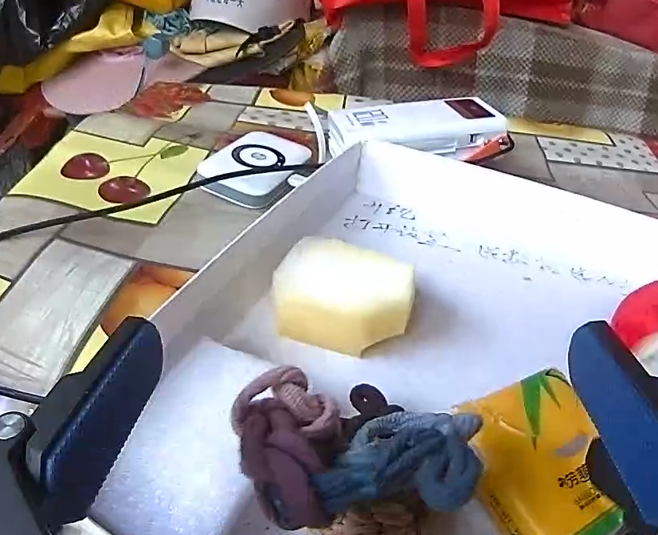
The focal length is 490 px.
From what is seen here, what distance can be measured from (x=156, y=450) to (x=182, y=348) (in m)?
0.046

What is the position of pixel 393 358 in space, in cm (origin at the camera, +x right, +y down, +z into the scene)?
(2.9, 4.2, 22.3)

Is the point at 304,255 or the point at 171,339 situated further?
the point at 304,255

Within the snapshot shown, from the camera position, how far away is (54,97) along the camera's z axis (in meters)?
0.701

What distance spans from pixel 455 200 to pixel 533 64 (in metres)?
0.433

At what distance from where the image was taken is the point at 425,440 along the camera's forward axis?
0.130 m

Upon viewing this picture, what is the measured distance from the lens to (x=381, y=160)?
0.323 m

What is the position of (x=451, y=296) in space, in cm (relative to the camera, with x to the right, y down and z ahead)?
(6.7, 1.7, 26.4)

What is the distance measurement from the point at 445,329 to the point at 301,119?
285 millimetres

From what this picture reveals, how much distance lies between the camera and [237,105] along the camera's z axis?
481 mm

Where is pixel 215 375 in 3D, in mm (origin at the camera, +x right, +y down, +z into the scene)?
(-43, 41, 179)

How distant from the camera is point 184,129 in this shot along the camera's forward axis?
0.412 meters

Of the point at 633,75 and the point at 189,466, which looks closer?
the point at 189,466

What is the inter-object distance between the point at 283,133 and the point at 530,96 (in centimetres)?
41.0

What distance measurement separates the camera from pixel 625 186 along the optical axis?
0.423 m

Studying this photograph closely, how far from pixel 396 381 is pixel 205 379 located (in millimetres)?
83

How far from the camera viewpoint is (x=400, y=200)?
0.327 meters

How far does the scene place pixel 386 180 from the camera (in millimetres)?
326

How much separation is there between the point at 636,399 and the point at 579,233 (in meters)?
0.238

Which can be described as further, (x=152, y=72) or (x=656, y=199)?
(x=152, y=72)

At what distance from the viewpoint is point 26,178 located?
31.3 centimetres

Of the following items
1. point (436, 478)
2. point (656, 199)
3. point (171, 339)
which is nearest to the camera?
point (436, 478)

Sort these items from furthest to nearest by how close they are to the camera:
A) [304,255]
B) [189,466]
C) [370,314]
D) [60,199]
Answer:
[60,199] > [304,255] > [370,314] > [189,466]
